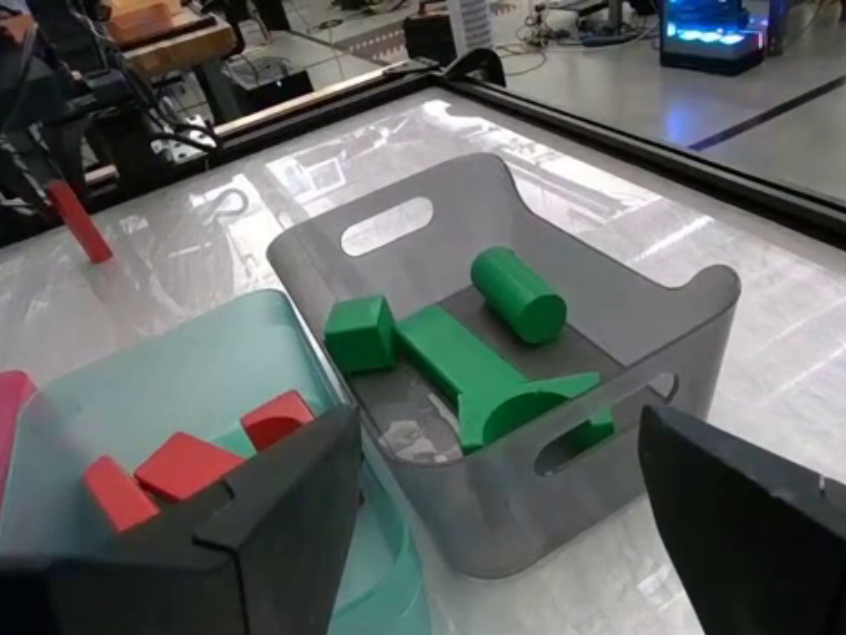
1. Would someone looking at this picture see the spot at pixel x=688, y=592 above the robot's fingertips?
No.
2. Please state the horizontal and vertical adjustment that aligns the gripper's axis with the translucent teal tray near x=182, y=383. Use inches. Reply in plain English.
To line the gripper up with the translucent teal tray near x=182, y=383 in its own frame, it should move 5.7 inches to the left and 3.0 inches down.
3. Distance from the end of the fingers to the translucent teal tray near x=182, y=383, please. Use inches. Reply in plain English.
The gap between the jaw tips and the translucent teal tray near x=182, y=383 is about 9.2 inches.
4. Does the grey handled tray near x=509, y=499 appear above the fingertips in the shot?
No.
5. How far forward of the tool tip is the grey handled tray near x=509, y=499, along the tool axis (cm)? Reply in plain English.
Projected onto the approach axis, the distance from the fingertips to the grey handled tray near x=509, y=499 comes to 6.3 centimeters.
